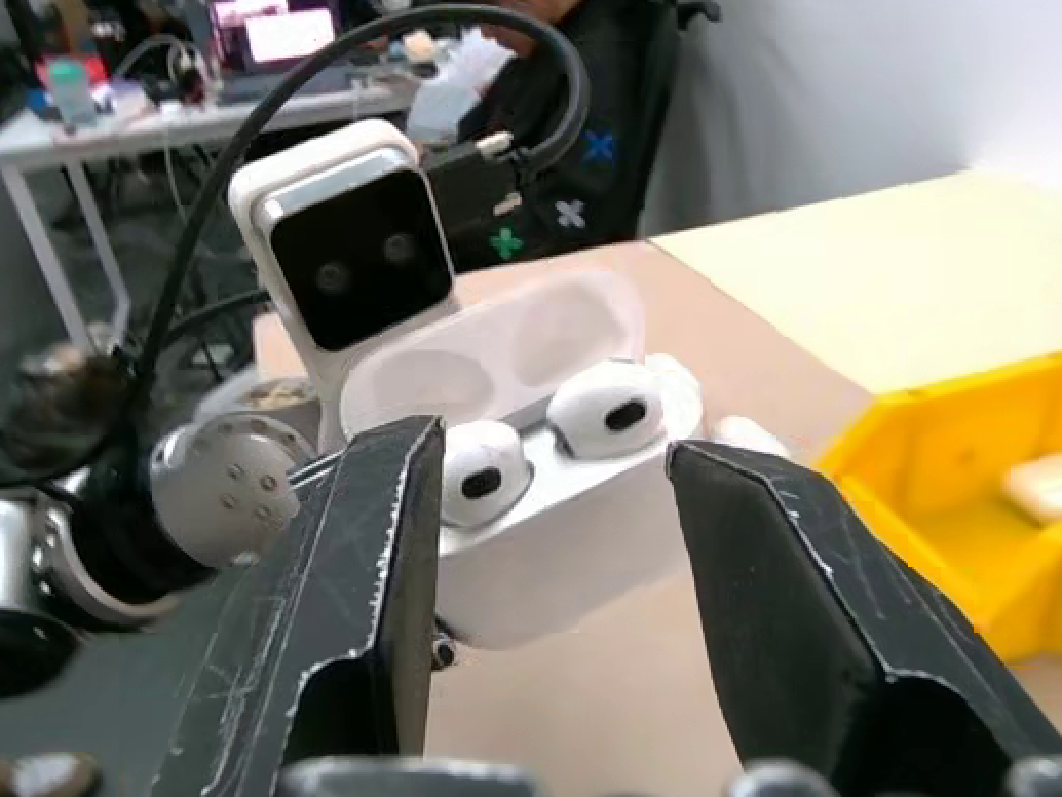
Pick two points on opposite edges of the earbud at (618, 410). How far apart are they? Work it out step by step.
Real span ≈ 2.4 cm
Opposite edges: (547, 410), (662, 410)
Span in the image = 662 - 547 = 115 px
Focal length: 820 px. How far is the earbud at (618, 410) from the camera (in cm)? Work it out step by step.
Depth = focal length × real span / span in the image = 820 × 2.4 / 115 = 17.1 cm
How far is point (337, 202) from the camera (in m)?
0.18
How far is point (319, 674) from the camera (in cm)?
5.5
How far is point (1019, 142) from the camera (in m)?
0.80
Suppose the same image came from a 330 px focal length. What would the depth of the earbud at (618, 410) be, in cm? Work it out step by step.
Depth = focal length × real span / span in the image = 330 × 2.4 / 115 = 6.9 cm
